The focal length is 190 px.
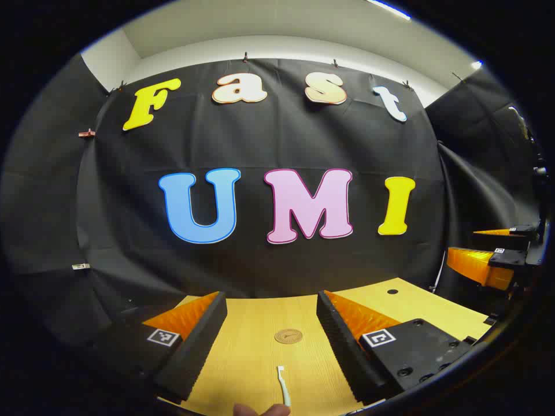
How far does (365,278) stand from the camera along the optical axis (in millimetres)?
778

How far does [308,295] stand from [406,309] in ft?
1.53

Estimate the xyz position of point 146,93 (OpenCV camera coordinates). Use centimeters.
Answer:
(-71.0, -72.5, 63.0)

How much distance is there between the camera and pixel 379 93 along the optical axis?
70.3cm

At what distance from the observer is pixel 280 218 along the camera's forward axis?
0.71 m

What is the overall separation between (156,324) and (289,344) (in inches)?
21.11

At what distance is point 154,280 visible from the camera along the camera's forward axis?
0.66m

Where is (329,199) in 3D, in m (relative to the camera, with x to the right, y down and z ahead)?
(0.211, -0.042, 0.724)

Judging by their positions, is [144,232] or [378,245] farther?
[378,245]

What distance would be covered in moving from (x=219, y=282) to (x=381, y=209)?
2.694ft

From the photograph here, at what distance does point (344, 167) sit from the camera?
727 millimetres

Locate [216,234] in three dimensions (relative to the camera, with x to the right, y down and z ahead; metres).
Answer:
(-0.238, 0.116, 0.689)

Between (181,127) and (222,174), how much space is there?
0.33m

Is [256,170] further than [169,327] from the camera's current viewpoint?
Yes

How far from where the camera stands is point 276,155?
704mm

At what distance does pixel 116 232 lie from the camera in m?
0.59

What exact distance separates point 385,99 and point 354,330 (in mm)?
1113

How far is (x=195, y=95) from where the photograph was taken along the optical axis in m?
0.66

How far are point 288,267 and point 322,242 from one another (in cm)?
18.9

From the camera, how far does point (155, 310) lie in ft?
2.00
